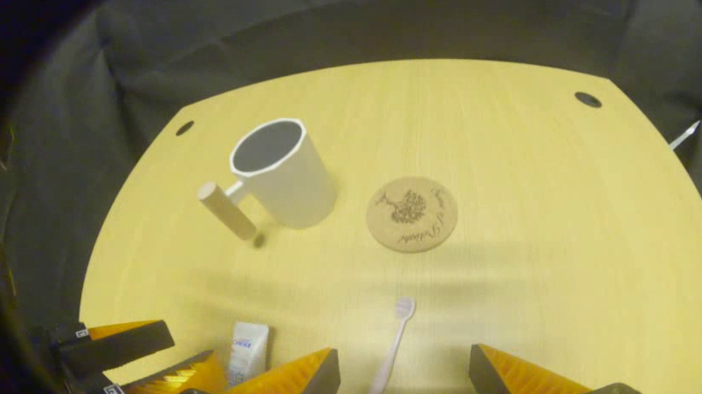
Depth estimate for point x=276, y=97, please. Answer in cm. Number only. 52
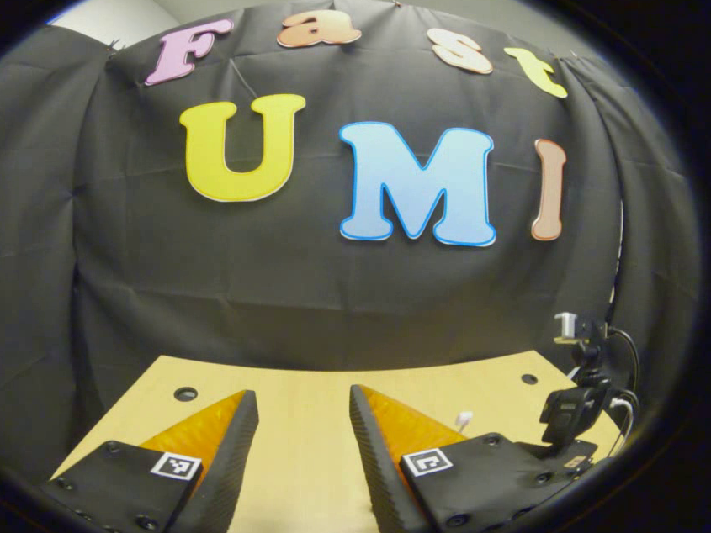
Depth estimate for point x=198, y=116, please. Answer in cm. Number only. 53
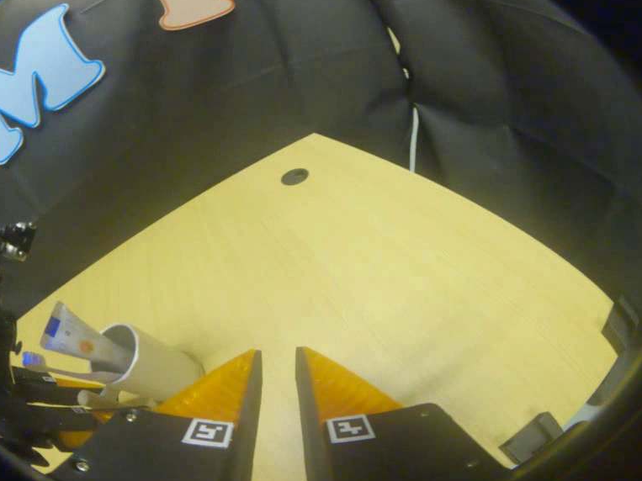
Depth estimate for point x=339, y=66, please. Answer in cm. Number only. 47
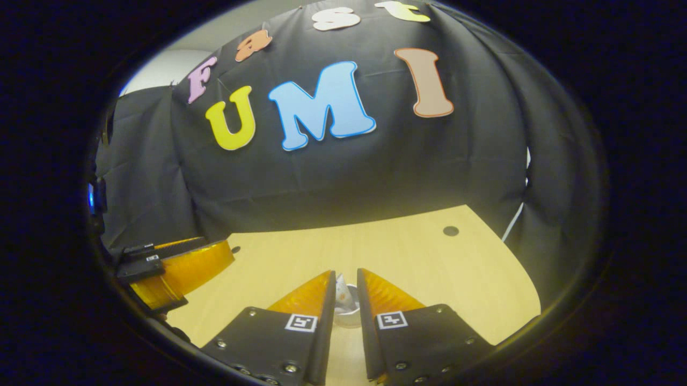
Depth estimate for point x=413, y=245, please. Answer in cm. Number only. 46
